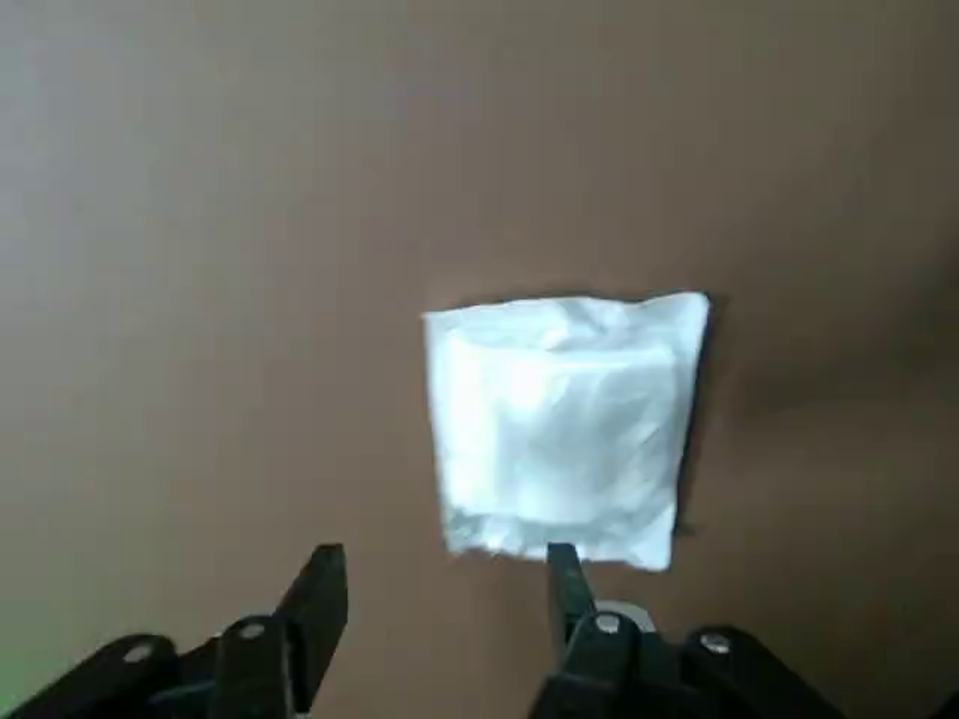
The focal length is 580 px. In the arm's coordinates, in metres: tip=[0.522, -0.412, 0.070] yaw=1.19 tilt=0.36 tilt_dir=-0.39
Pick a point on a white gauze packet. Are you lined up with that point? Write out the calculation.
White gauze packet: at (561, 397)
Going straight down, the gripper lands at: (457, 447)
Error right in the image ≈ 0.034 m
Error up in the image ≈ 0.022 m
Image right, in the arm's axes = (cos(yaw), sin(yaw)) = (cos(1.19), sin(1.19)) = (0.372, 0.928)
Image up, in the arm's axes = (-sin(yaw), cos(yaw)) = (-0.928, 0.372)
Move = error right * image right + error up * image up = 0.034 * (0.372, 0.928) + 0.022 * (-0.928, 0.372) = (-0.008, 0.040) m
New position = tip + move = (0.522, -0.412) + (-0.008, 0.040) = (0.514, -0.372) m
Distance to move = sqrt((-0.008)^2 + 0.040^2) = 0.041 m
Lined up (within 0.02 m)? 0.041 >= 0.02, so no
